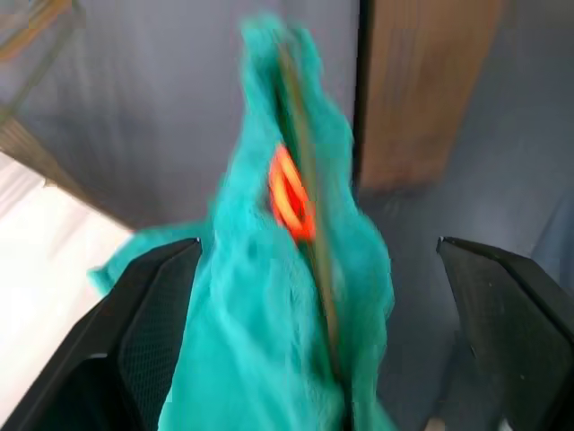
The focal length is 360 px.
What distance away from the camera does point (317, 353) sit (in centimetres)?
9.9

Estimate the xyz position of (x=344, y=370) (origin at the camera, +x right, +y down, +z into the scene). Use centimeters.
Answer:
(1.7, 4.2, 9.6)

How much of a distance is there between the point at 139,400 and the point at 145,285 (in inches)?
0.85

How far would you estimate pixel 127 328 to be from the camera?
0.208 feet

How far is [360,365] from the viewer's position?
0.097 meters

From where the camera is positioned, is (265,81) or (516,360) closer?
(516,360)

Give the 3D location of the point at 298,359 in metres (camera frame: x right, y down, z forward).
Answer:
(0.004, 0.041, 0.101)

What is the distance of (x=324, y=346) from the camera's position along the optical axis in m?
0.100

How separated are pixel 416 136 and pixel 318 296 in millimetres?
848

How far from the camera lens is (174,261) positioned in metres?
0.085

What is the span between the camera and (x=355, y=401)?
0.300ft

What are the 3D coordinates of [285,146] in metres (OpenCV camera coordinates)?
(0.001, -0.025, 0.125)

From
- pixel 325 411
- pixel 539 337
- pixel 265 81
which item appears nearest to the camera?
pixel 539 337

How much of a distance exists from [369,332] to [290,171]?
0.057 m

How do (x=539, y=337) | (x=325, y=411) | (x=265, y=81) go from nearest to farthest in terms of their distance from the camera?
1. (x=539, y=337)
2. (x=325, y=411)
3. (x=265, y=81)

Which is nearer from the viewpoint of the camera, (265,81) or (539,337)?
(539,337)

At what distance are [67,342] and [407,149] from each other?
0.928 metres

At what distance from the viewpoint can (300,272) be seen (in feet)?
0.361

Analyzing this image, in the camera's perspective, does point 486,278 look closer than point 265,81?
Yes

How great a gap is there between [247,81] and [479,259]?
0.323 ft

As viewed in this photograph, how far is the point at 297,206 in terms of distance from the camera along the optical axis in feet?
0.387

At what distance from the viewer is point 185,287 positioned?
3.68 inches
